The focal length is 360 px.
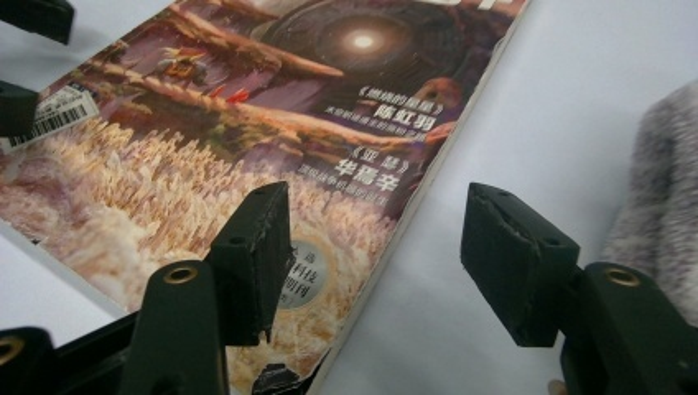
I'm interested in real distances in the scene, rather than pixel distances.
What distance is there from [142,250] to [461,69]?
15.2cm

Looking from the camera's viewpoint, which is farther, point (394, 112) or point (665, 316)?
point (394, 112)

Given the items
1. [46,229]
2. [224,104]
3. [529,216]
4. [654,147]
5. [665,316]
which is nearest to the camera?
[665,316]

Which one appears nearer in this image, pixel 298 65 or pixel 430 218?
pixel 430 218

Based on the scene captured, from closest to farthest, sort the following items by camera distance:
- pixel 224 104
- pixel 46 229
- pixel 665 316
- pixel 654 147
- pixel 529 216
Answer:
pixel 665 316, pixel 529 216, pixel 654 147, pixel 46 229, pixel 224 104

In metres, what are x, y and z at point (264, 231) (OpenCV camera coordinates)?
(-0.018, 0.007, 0.076)

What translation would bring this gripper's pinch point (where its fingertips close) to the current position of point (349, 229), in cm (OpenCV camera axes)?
(-0.8, 0.5, 1.2)

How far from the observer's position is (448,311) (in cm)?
11.8

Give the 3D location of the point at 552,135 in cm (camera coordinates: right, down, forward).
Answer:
(9.0, -2.7, 15.8)

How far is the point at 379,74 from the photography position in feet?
0.557

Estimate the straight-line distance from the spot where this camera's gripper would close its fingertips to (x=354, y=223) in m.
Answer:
0.015

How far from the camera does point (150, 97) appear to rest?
168 millimetres

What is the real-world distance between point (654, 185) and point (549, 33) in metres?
0.130

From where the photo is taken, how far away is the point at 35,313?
0.120 meters

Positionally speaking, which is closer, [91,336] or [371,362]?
[91,336]

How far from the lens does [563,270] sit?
0.068 metres

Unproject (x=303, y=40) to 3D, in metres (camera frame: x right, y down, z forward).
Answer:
(-0.024, -0.083, 0.188)

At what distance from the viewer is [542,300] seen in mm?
70

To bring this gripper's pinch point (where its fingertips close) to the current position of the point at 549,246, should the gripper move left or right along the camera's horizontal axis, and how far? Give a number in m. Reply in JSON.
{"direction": "right", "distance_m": 0.029}

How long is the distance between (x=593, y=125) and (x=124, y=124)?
21.1 cm

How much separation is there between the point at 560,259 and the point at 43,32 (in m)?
0.254

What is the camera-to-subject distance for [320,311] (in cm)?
10.9

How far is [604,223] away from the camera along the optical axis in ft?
0.440

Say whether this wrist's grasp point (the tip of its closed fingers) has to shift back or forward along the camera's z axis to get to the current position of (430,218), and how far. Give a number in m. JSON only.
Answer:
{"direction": "forward", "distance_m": 0.025}

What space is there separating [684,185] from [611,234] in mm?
35

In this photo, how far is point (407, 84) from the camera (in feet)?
0.537

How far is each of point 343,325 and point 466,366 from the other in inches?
1.58
